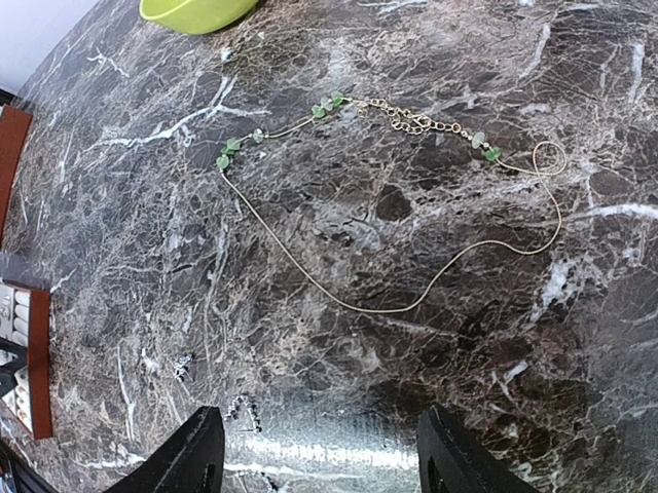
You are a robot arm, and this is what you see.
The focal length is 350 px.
The off-center distance of the bowl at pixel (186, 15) from the gripper centerline is 0.088 m left.
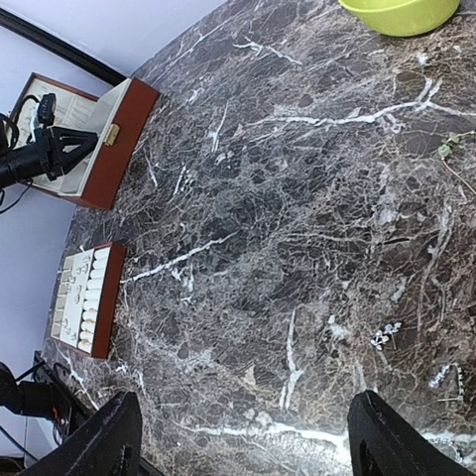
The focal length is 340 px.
The off-center distance of the bowl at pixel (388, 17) from the gripper centerline is 0.106 m right.
